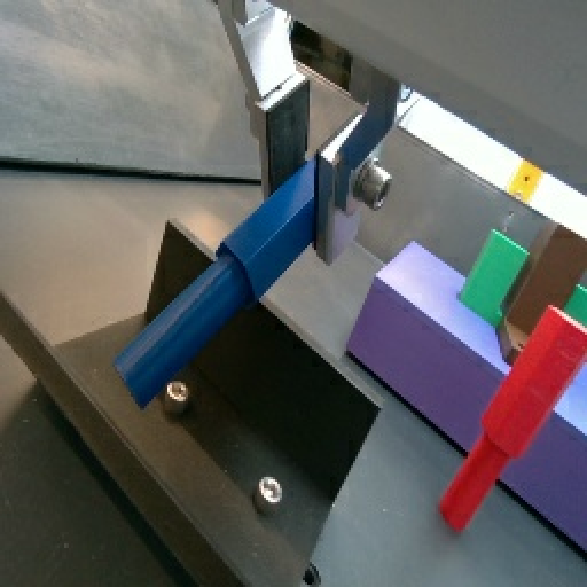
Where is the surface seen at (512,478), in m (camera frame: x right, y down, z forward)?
(0.151, 0.093, 0.237)

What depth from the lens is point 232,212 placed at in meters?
0.40

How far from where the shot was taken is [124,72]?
345mm

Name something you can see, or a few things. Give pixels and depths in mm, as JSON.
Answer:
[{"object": "dark fixture", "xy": [253, 413], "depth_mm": 167}]

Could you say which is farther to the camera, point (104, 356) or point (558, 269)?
point (558, 269)

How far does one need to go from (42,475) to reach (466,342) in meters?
0.24

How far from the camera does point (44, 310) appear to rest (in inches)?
6.66

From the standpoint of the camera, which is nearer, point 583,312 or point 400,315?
point 400,315

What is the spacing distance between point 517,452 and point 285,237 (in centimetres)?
14.0

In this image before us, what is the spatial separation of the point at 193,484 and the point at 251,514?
0.02 m

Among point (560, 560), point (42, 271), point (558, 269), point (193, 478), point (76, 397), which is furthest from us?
point (558, 269)

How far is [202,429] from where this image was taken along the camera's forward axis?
0.15m

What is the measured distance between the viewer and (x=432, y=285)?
1.058 ft

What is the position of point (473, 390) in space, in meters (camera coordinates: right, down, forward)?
(0.126, 0.050, 0.241)

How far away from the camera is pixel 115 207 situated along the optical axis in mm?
278

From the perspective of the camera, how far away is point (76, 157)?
0.28 m

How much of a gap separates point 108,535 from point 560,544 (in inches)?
10.46

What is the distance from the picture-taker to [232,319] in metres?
0.17
